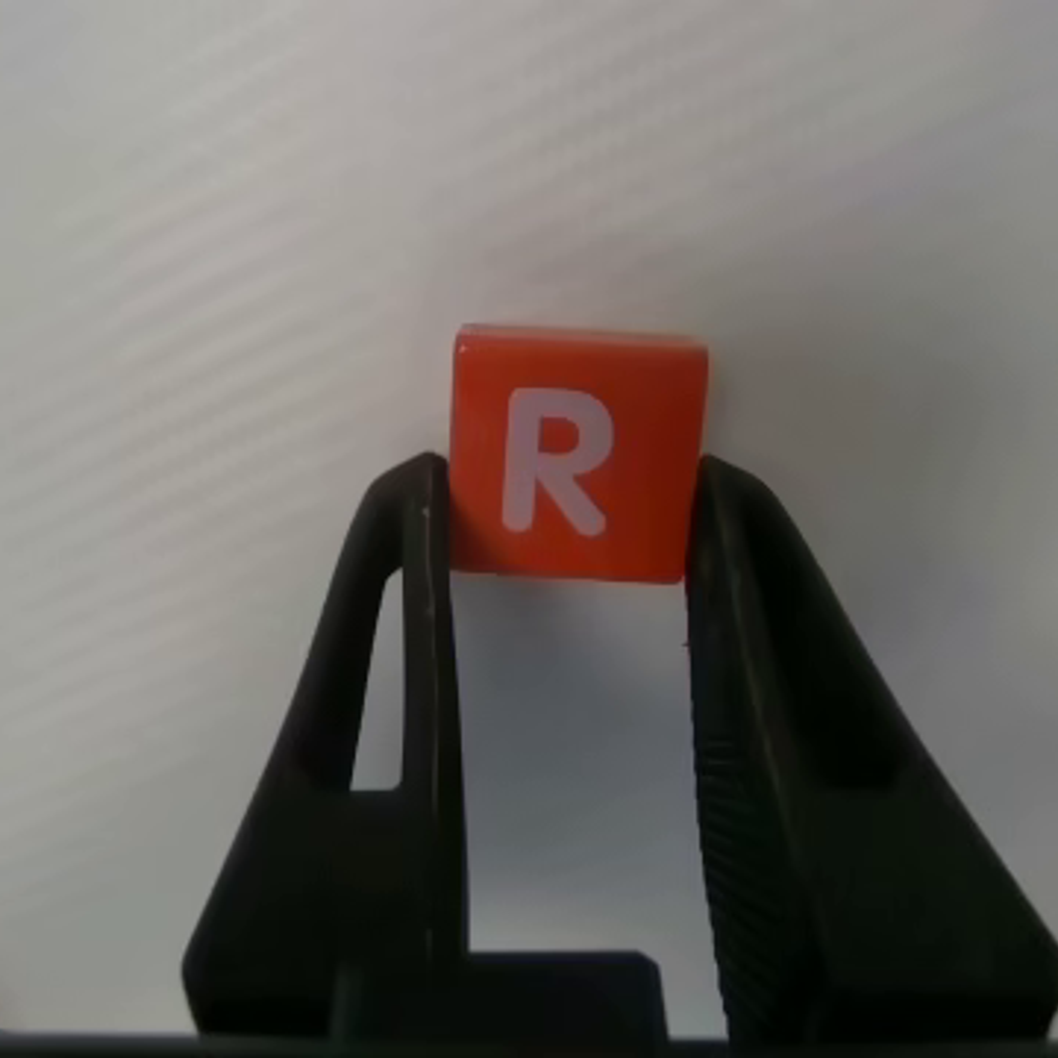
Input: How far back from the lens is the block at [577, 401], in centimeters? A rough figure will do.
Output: Depth: 11 centimetres.
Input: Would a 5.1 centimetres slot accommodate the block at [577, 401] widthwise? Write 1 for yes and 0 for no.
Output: 1
